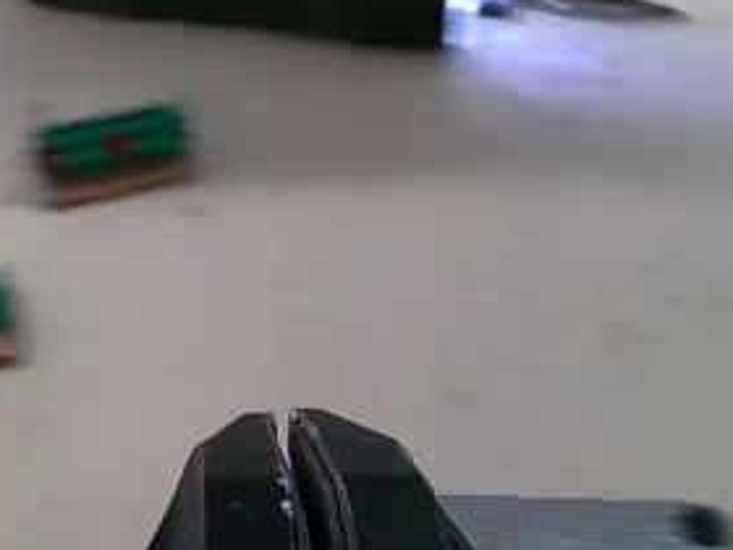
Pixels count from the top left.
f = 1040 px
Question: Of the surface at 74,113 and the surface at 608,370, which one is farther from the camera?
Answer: the surface at 74,113

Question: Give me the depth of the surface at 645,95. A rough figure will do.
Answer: 35 centimeters

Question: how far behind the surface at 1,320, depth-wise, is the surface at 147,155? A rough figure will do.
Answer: 5 centimeters

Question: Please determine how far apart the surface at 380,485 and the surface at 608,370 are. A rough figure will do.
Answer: 19 centimeters

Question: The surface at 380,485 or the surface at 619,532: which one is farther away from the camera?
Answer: the surface at 619,532

